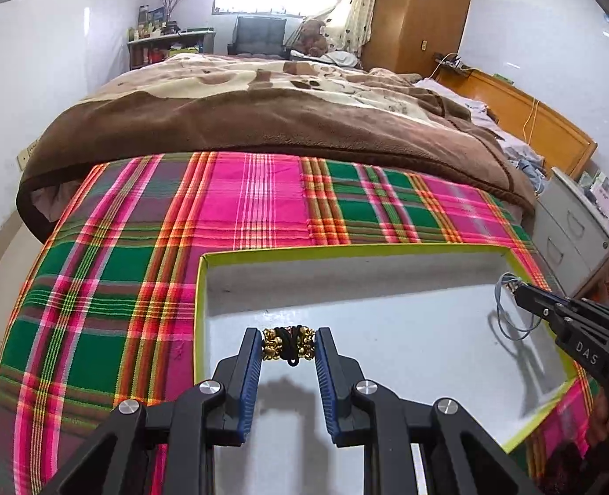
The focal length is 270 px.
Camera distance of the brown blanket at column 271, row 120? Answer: 57.6 cm
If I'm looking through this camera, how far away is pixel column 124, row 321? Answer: 13.8 cm
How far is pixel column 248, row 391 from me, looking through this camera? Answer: 7.4 cm
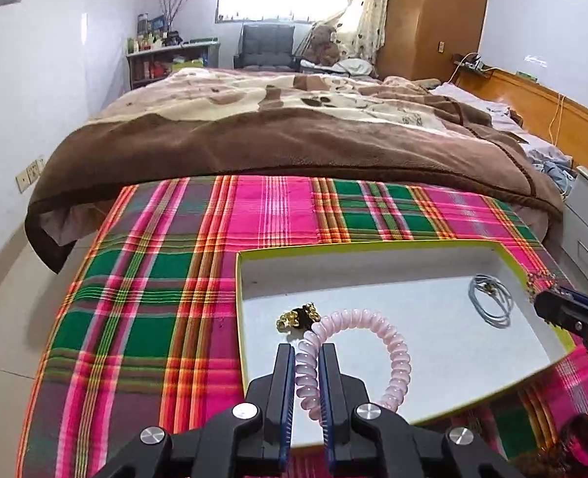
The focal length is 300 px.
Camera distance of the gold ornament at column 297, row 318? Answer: 21.3 cm
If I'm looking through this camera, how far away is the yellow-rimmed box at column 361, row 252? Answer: 25.8 cm
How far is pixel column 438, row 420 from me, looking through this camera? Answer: 15.5 cm
